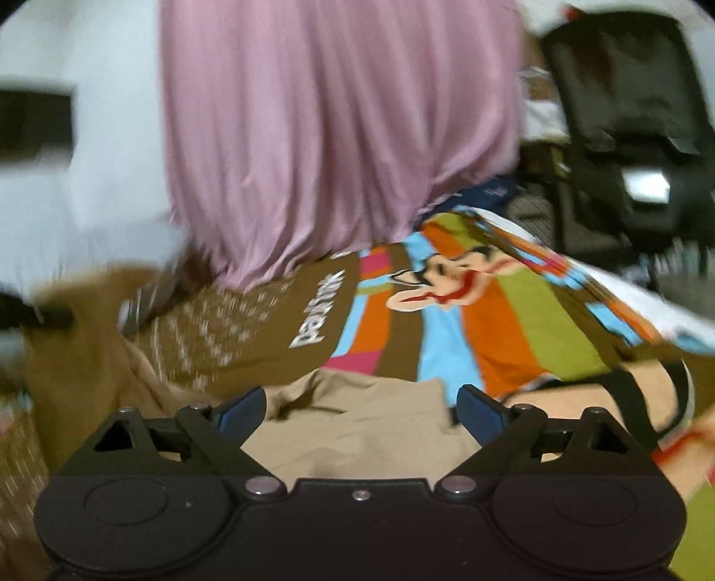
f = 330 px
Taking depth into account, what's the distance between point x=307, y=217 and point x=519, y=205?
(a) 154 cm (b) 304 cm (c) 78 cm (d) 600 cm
c
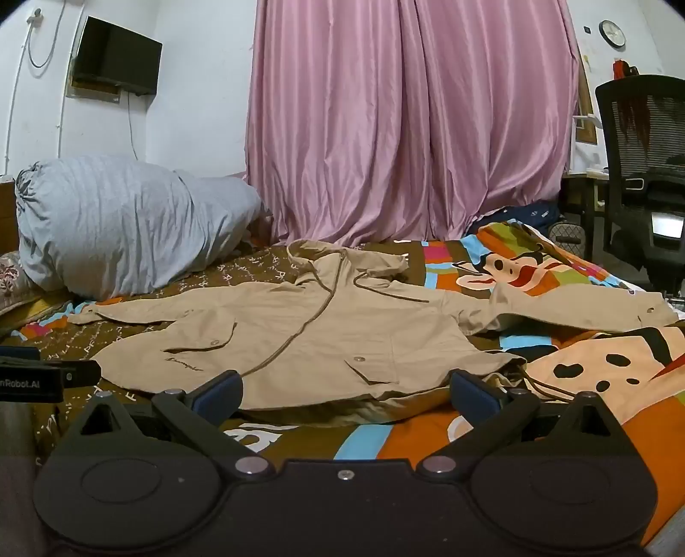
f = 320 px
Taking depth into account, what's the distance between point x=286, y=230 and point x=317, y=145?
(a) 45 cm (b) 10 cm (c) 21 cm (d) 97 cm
a
